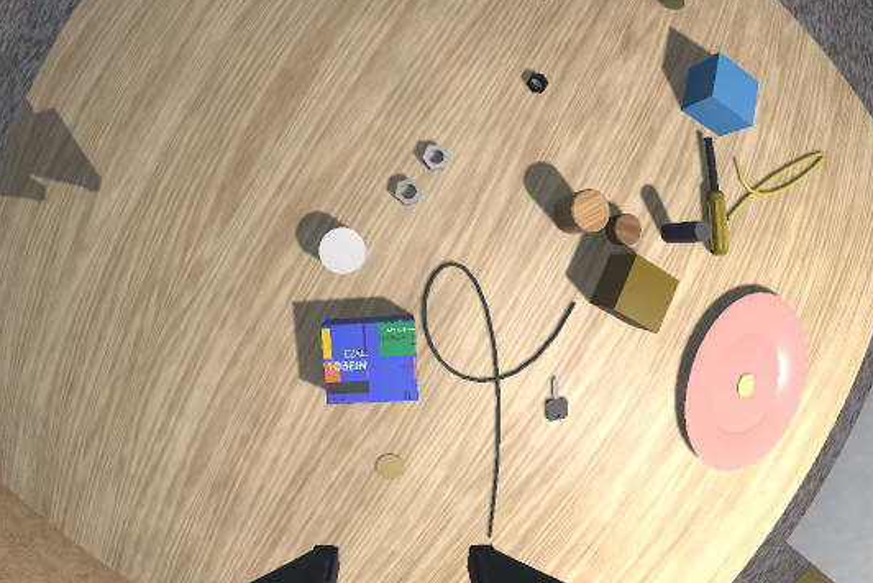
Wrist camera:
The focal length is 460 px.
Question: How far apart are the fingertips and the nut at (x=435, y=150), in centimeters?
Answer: 31.3 centimeters

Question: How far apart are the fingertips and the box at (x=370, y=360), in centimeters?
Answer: 23.1 centimeters

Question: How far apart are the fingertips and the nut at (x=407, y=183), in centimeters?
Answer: 29.3 centimeters

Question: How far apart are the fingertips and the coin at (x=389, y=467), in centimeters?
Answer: 28.0 centimeters

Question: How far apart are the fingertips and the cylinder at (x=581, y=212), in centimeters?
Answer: 28.7 centimeters

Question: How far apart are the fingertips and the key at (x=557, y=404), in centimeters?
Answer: 30.1 centimeters

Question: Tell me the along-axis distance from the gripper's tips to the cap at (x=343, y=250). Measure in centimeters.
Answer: 23.3 centimeters

